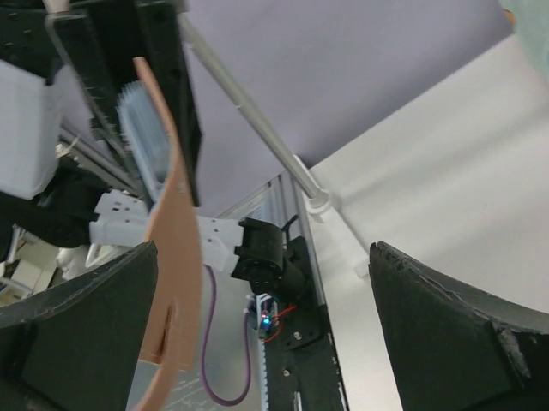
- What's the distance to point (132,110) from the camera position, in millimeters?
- 190 mm
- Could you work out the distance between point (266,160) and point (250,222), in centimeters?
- 31.4 cm
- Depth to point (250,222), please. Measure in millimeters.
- 532 mm
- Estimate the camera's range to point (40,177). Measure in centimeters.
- 41.7 cm
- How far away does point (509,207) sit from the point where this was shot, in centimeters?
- 46.3 cm
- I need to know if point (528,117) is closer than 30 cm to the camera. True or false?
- false
